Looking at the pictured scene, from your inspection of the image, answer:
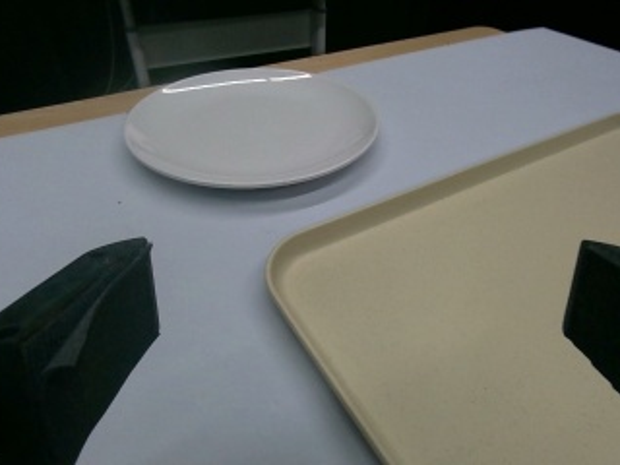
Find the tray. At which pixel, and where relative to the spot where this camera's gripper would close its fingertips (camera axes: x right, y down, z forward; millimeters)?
(316, 241), offset (-8, -2, 133)

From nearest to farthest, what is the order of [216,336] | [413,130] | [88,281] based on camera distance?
[88,281] < [216,336] < [413,130]

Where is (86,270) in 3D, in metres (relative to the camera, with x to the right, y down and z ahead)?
(-0.040, 0.007, 0.075)

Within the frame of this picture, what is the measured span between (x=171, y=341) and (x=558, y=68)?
528mm

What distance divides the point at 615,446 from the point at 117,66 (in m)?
1.69

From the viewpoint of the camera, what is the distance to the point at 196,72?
158.8cm

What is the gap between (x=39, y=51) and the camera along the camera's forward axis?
4.265ft

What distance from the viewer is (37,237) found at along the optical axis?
251mm

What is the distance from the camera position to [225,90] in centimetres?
40.4

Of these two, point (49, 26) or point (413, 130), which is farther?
point (49, 26)

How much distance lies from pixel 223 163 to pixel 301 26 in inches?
62.36

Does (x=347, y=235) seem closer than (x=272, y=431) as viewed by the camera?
No

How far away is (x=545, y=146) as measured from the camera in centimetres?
32.2

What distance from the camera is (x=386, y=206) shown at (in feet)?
0.86

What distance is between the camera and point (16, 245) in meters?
0.25

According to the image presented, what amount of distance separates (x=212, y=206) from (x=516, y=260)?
0.19 meters

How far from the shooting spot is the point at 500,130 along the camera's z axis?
1.203ft

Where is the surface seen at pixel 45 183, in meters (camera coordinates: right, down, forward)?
(-0.182, -0.034, 0.293)
